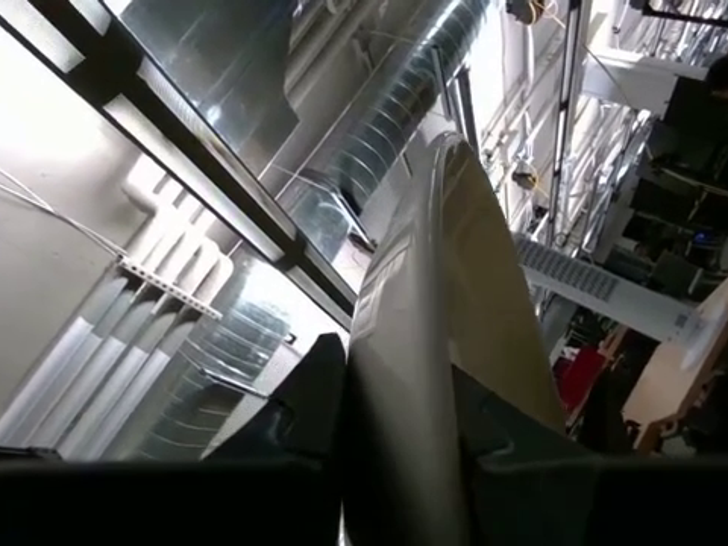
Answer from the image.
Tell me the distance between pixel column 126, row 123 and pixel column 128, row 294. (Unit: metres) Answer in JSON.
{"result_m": 0.85}
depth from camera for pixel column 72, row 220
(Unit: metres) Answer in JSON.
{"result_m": 2.04}
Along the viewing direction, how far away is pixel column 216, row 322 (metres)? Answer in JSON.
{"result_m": 2.53}
